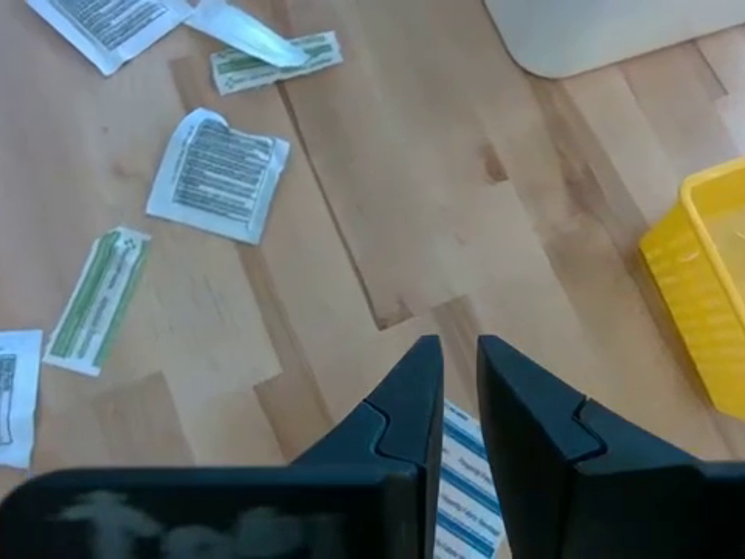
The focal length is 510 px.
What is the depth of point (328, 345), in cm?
21.7
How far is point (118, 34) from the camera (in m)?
0.23
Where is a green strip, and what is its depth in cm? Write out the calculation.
Location: (78, 309)
Edge pixels: (58, 356), (113, 232)
Apparent size = sqrt((113 - 58)^2 + (356 - 232)^2) = 136 px
Real size ≈ 5.4 cm
Depth = focal length * real size / apparent size = 510 * 5.4 / 136 = 20.2 cm
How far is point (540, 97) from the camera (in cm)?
26.2
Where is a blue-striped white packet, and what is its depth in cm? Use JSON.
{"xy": [467, 519], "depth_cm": 20.9}
